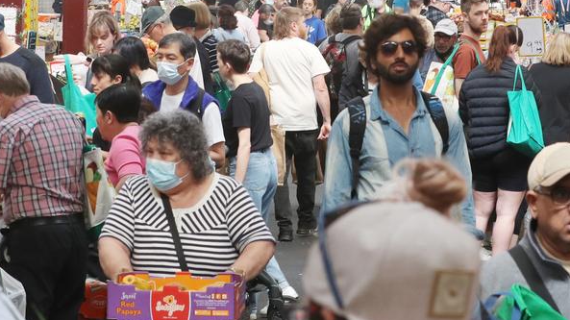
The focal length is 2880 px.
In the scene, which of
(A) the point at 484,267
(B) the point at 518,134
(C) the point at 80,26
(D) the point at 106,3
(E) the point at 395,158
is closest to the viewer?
(A) the point at 484,267

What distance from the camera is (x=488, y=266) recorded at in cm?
746

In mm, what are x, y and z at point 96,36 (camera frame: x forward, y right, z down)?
(23613, -1542, -1007)

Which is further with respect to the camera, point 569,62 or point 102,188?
point 569,62

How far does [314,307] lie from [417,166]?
96 centimetres

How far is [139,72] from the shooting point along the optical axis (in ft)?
59.5

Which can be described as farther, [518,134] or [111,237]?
[518,134]

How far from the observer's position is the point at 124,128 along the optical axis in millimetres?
14533

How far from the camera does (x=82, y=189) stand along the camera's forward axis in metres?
13.2

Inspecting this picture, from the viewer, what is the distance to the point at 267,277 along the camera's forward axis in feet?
58.6

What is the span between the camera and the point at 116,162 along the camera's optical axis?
14.1 m

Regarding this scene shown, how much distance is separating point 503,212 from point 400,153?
22.7 feet

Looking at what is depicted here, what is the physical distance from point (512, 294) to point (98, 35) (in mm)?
16775

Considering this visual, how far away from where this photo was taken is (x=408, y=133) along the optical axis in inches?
419

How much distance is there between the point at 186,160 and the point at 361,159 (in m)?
0.64

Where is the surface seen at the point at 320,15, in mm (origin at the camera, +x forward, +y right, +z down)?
(49105, 605, -2452)

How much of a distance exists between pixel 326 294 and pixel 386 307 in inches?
3.8

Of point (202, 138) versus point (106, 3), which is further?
point (106, 3)

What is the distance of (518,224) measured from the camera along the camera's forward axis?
2077 cm

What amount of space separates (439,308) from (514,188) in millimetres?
14068

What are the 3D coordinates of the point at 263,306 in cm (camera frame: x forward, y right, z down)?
(1964, -14, 100)

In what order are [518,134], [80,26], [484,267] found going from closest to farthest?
[484,267] < [518,134] < [80,26]

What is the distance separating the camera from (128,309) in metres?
9.89
